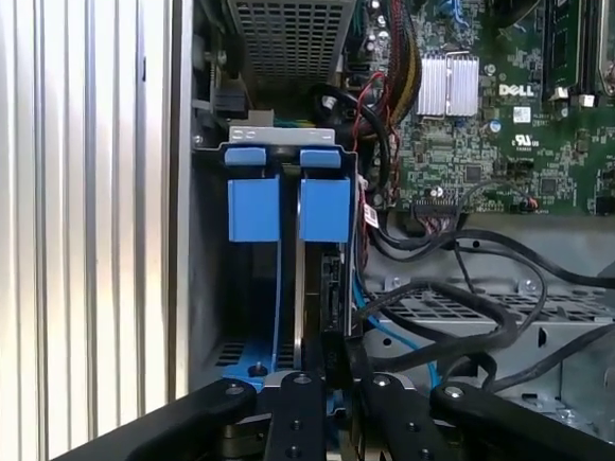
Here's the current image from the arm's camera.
Operator: camera distance: the disk at (331,279) less than pixel (398,344)? Return a boolean.
Robot: true
Operator: Depth of pixel (607,152) from the viewer in metres? Digits only.
Robot: 0.321
Operator: How far away from the viewer does pixel (508,120) sit in metres? Digits only.
Robot: 0.315
